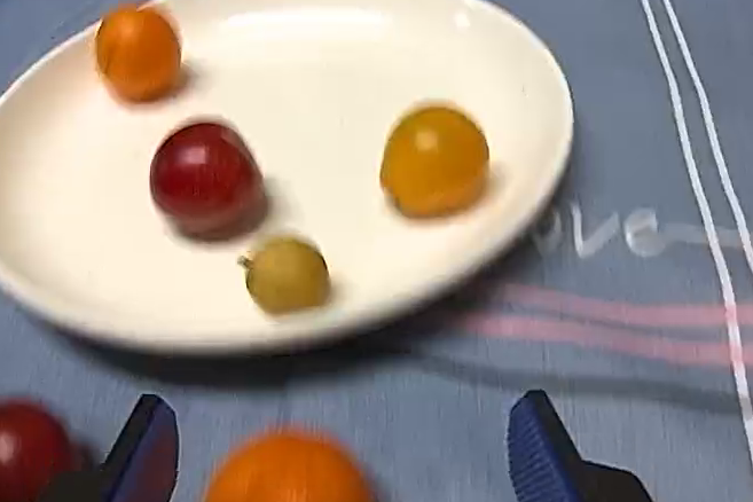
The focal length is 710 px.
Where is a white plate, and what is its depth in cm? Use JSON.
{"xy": [471, 18], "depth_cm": 32.7}
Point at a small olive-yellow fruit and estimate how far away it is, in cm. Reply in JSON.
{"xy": [288, 273], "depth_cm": 20.6}
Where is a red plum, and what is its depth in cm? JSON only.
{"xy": [204, 180], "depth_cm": 24.0}
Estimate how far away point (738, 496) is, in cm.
16.5
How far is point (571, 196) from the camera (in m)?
0.26
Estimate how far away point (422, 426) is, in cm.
20.0
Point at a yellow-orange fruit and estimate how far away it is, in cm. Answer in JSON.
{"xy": [433, 158], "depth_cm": 24.5}
